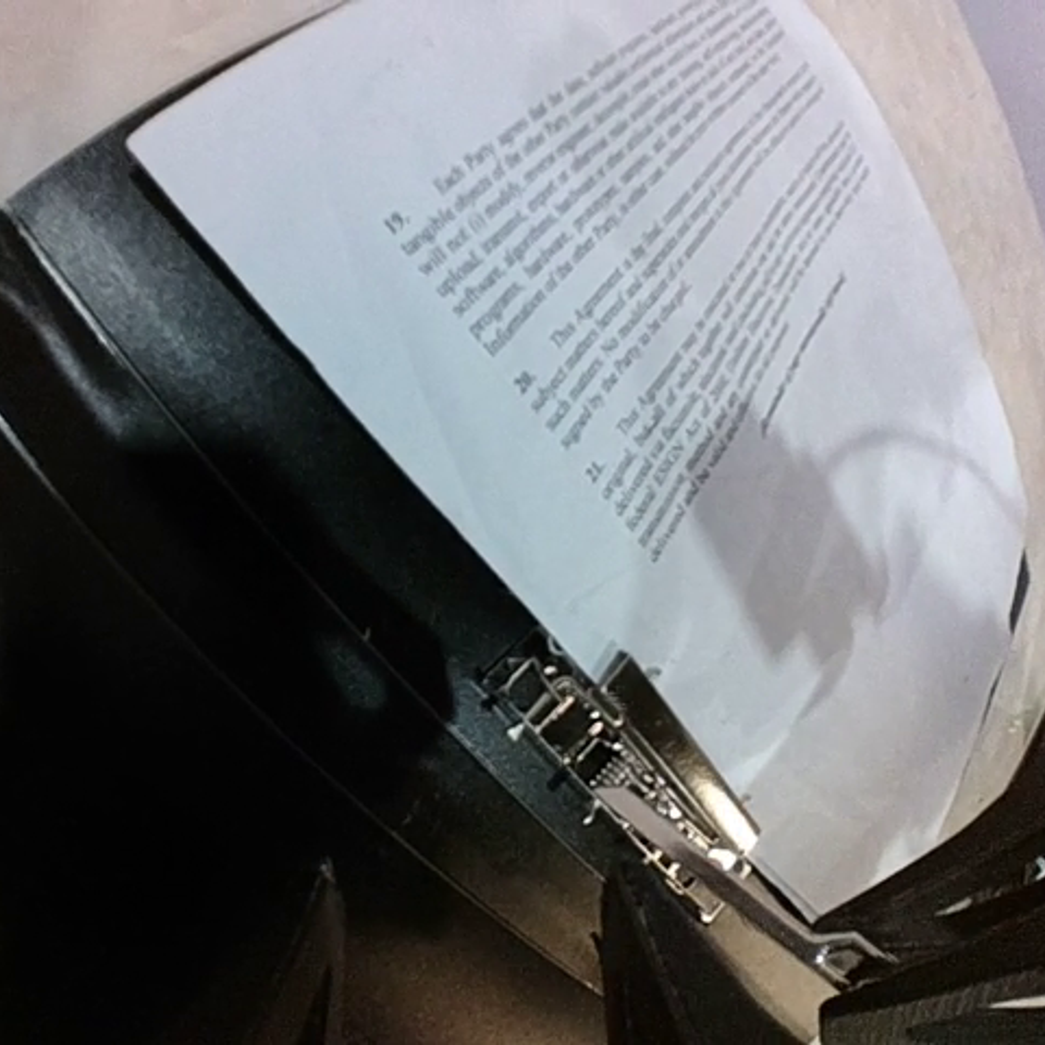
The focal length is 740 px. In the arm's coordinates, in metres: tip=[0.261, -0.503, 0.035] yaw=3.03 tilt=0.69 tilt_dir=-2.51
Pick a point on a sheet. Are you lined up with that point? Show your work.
Sheet: at (604, 251)
Going straight down, the gripper lands at: (381, 821)
Offset right in the picture ≈ 0.047 m
Offset up in the picture ≈ 0.107 m
Picture right, in the arm's axes = (cos(yaw), sin(yaw)) = (cos(3.03), sin(3.03)) = (-0.994, 0.111)
Picture up, in the arm's axes = (-sin(yaw), cos(yaw)) = (-0.111, -0.994)
Move = offset right * picture right + offset up * picture up = 0.047 * (-0.994, 0.111) + 0.107 * (-0.111, -0.994) = (-0.059, -0.101) m
New position = tip + move = (0.261, -0.503) + (-0.059, -0.101) = (0.202, -0.604) m
Length of the move = sqrt((-0.059)^2 + (-0.101)^2) = 0.117 m
Lined up (within 0.02 m)? 0.117 >= 0.02, so no
